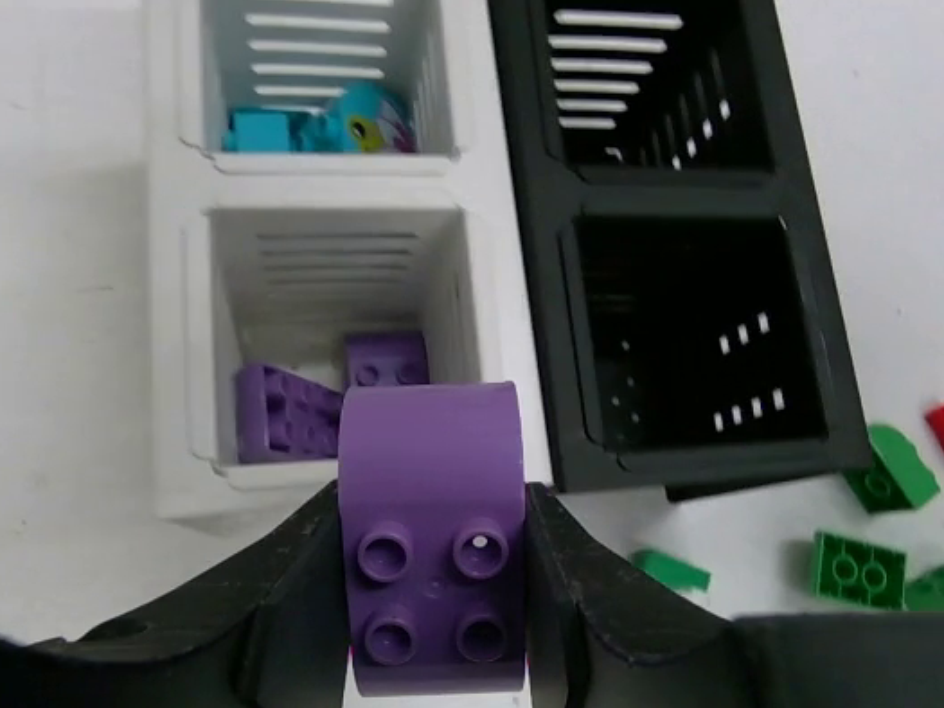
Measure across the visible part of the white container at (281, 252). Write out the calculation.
True size ≈ 10.6 cm
Edges: (150, 249), (519, 238)
Size in the image = √((519 - 150)² + (249 - 238)²) = 369 px
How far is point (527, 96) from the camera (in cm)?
22.6
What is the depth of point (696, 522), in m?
0.346
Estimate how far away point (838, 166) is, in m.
0.408
